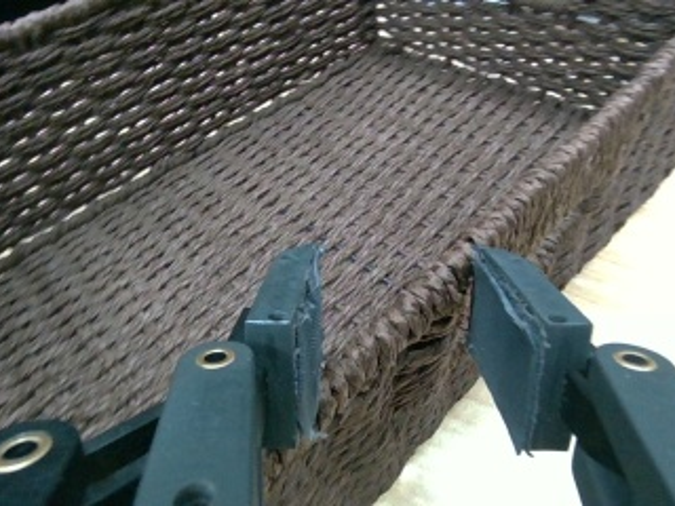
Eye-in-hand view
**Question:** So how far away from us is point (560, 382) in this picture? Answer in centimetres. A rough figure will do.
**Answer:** It's 7 cm away.

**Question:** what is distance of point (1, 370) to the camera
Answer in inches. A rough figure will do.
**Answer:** About 9 in.

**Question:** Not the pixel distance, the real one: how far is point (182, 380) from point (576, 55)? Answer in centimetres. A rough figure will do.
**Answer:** Roughly 31 cm in a straight line.

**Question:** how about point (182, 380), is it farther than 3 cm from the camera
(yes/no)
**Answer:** yes

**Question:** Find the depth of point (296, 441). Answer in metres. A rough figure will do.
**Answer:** The depth is 0.07 m.

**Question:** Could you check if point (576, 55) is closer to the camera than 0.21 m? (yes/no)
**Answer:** no

